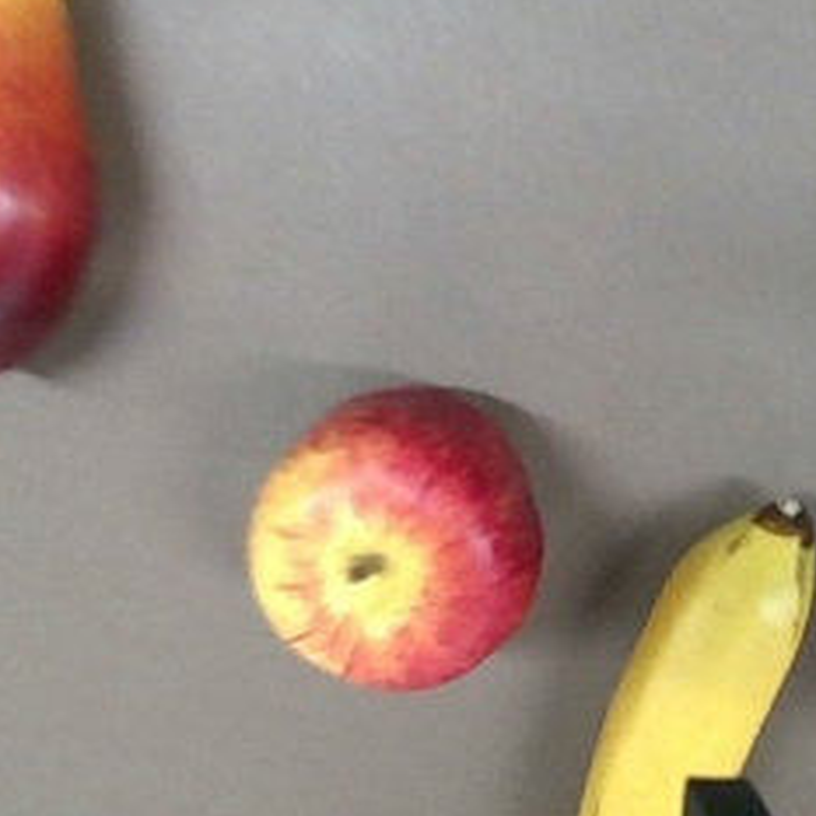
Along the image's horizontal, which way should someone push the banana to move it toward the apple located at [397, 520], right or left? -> left
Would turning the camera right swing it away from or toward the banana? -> toward
